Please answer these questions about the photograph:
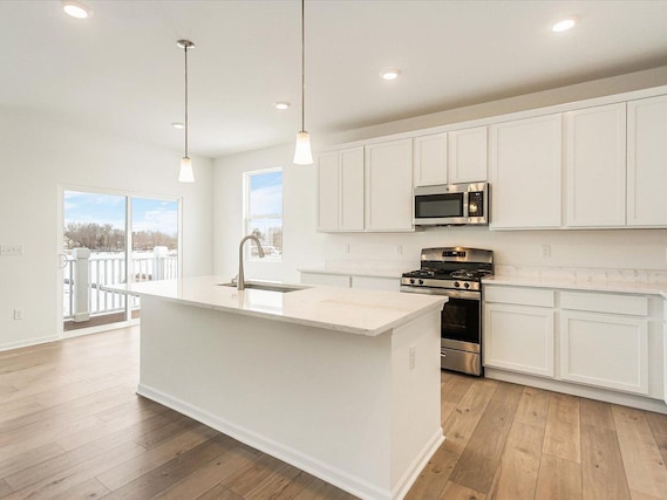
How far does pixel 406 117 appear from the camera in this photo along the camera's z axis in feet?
13.9

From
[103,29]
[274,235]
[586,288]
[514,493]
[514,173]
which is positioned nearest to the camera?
[514,493]

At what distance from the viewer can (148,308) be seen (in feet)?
9.46

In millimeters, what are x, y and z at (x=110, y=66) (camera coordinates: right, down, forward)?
(-1826, -1508, 2936)

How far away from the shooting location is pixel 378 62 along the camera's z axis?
9.56 feet

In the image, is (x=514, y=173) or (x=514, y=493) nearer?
(x=514, y=493)

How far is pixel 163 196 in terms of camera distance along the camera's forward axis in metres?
5.57

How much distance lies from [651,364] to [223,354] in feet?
10.0

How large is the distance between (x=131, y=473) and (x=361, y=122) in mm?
3969

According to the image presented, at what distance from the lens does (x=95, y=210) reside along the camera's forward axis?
4837 mm

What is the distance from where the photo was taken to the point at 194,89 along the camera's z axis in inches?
134

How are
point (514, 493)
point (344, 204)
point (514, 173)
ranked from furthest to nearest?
point (344, 204) → point (514, 173) → point (514, 493)

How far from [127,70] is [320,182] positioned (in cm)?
232

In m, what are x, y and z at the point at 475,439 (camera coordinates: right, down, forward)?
(0.90, 1.20, 2.34)

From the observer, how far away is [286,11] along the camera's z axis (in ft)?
7.44

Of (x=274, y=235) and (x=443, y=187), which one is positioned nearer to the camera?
(x=443, y=187)

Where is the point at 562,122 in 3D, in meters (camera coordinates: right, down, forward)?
(1.94, -1.09, 3.16)

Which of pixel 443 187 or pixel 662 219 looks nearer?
pixel 662 219

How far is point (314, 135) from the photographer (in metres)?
4.97

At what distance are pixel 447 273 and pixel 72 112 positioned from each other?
14.6 ft

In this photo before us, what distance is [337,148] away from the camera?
14.6 ft

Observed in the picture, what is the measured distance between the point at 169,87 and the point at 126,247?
9.04 ft

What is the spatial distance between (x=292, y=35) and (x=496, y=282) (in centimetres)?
259
